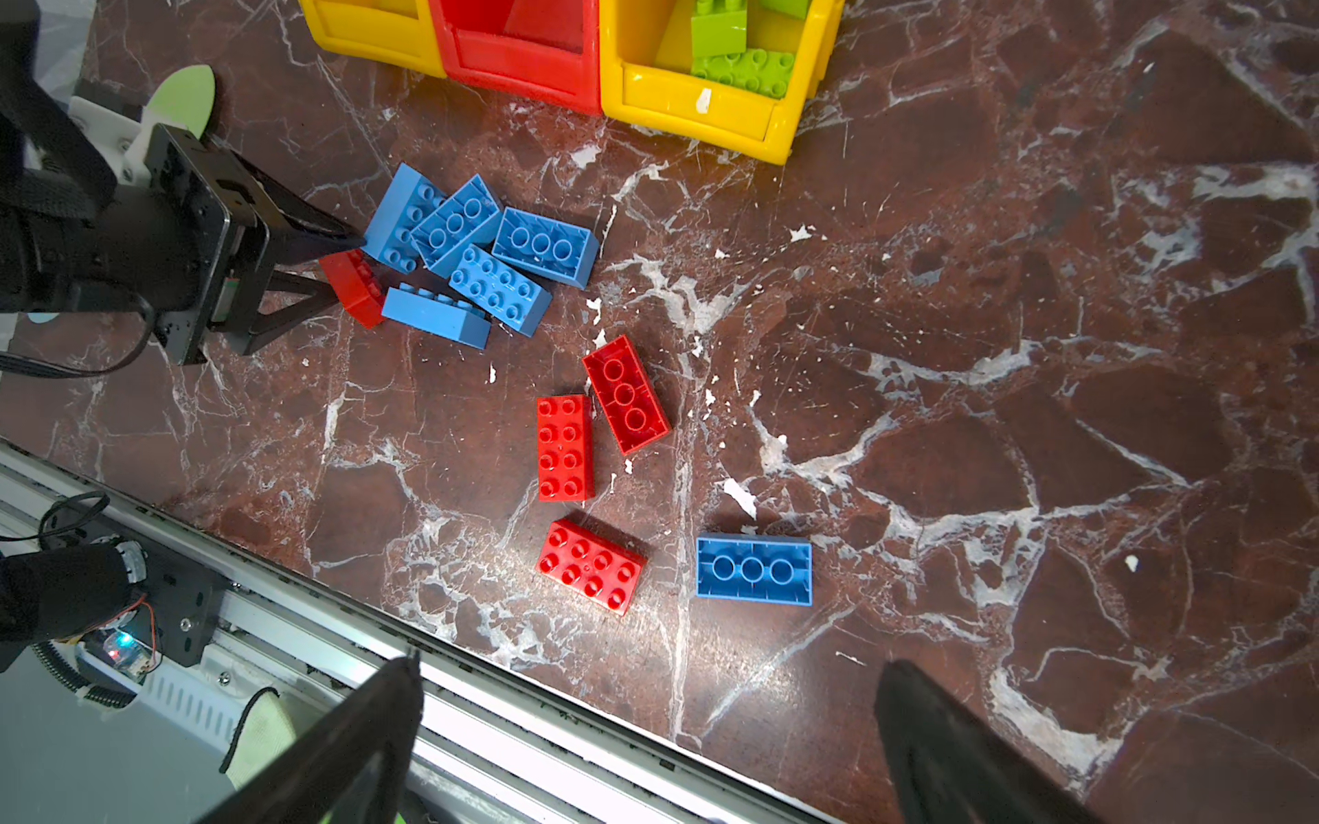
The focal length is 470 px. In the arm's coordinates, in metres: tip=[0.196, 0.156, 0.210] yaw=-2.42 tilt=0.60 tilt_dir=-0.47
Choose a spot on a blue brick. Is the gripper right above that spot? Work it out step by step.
Blue brick: at (547, 247)
Spot straight below the gripper: (716, 532)
Gap right in the image ≈ -0.110 m
Gap up in the image ≈ 0.176 m
Image right, in the arm's axes = (cos(yaw), sin(yaw)) = (cos(-2.42), sin(-2.42)) = (-0.751, -0.661)
Image up, in the arm's axes = (-sin(yaw), cos(yaw)) = (0.661, -0.751)
Move = gap right * image right + gap up * image up = -0.110 * (-0.751, -0.661) + 0.176 * (0.661, -0.751) = (0.199, -0.059) m
Target = tip + move = (0.196, 0.156) + (0.199, -0.059) = (0.395, 0.097) m
Length of the move = sqrt(0.199^2 + (-0.059)^2) = 0.208 m
Lined up (within 0.02 m)? 0.208 >= 0.02, so no
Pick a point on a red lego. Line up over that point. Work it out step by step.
Red lego: at (615, 373)
Spot straight below the gripper: (716, 532)
Gap right in the image ≈ -0.061 m
Gap up in the image ≈ 0.092 m
Image right, in the arm's axes = (cos(yaw), sin(yaw)) = (cos(-2.42), sin(-2.42)) = (-0.751, -0.661)
Image up, in the arm's axes = (-sin(yaw), cos(yaw)) = (0.661, -0.751)
Move = gap right * image right + gap up * image up = -0.061 * (-0.751, -0.661) + 0.092 * (0.661, -0.751) = (0.107, -0.029) m
Target = tip + move = (0.196, 0.156) + (0.107, -0.029) = (0.303, 0.127) m
Length of the move = sqrt(0.107^2 + (-0.029)^2) = 0.111 m
Lined up to begin with (within 0.02 m)? 0.111 >= 0.02, so no
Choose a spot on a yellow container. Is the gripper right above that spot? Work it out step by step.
Yellow container: at (652, 93)
Spot straight below the gripper: (716, 532)
Gap right in the image ≈ -0.029 m
Gap up in the image ≈ 0.243 m
Image right, in the arm's axes = (cos(yaw), sin(yaw)) = (cos(-2.42), sin(-2.42)) = (-0.751, -0.661)
Image up, in the arm's axes = (-sin(yaw), cos(yaw)) = (0.661, -0.751)
Move = gap right * image right + gap up * image up = -0.029 * (-0.751, -0.661) + 0.243 * (0.661, -0.751) = (0.182, -0.163) m
Target = tip + move = (0.196, 0.156) + (0.182, -0.163) = (0.378, -0.007) m
Length of the move = sqrt(0.182^2 + (-0.163)^2) = 0.244 m
Lined up (within 0.02 m)? 0.244 >= 0.02, so no
